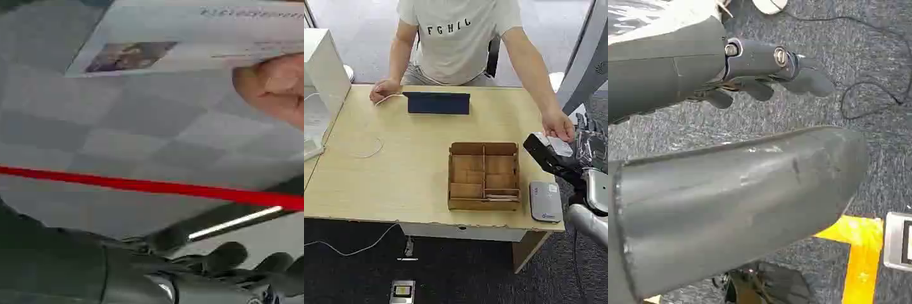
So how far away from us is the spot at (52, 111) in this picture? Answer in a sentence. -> It's roughly 2.30m from the lens.
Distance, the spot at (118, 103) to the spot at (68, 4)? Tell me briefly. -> Looks like 0.74m.
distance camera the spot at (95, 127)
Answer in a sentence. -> The depth is 2.48m.
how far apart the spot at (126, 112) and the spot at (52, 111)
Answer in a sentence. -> The distance is about 0.40m.
